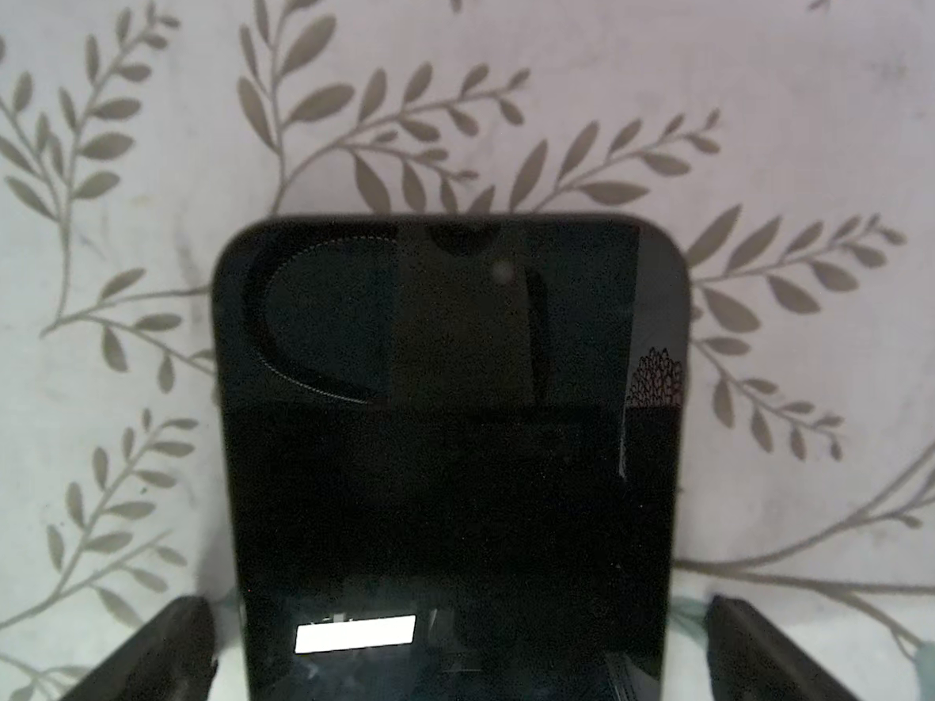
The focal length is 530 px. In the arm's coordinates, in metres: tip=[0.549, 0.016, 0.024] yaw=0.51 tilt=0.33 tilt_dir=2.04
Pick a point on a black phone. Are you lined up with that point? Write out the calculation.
Black phone: pixel (450, 441)
Going straight down, the gripper lands at: (456, 628)
Offset right in the picture ≈ -0.001 m
Offset up in the picture ≈ 0.033 m
Picture right, in the arm's axes = (cos(yaw), sin(yaw)) = (cos(0.51), sin(0.51)) = (0.873, 0.488)
Picture up, in the arm's axes = (-sin(yaw), cos(yaw)) = (-0.488, 0.873)
Move = offset right × picture right + offset up × picture up = -0.001 × (0.873, 0.488) + 0.033 × (-0.488, 0.873) = (-0.017, 0.028) m
Target = tip + move = (0.549, 0.016) + (-0.017, 0.028) = (0.532, 0.044) m
Distance to move = √((-0.017)² + 0.028²) = 0.033 m
Lined up (within 0.02 m)? 0.033 ≥ 0.02, so no
